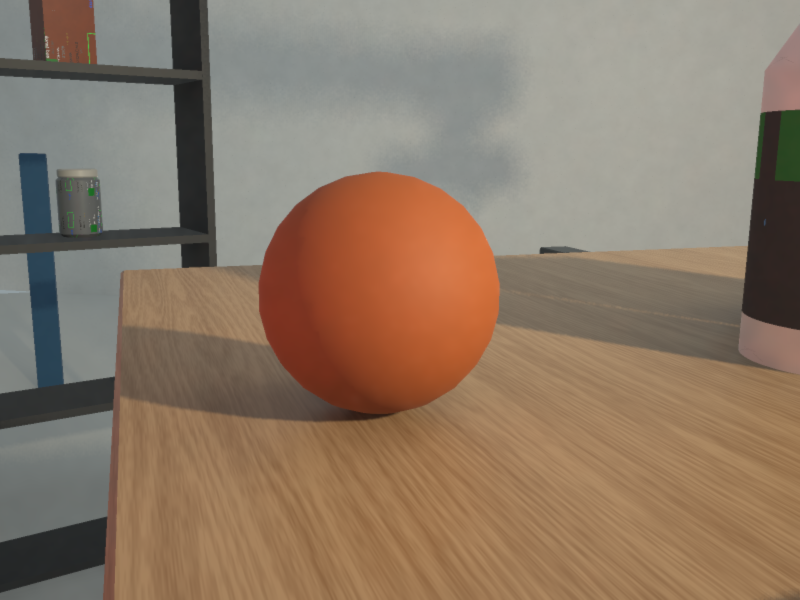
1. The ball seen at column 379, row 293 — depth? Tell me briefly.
Estimated at 0.18m.
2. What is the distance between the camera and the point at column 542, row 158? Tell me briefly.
It's about 3.60m away.
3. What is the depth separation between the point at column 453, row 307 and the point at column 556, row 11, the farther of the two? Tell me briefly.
3.28m farther.
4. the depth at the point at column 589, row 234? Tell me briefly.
Maybe 3.62m.
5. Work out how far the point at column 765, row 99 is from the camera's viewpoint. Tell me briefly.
Its depth is about 0.27m.
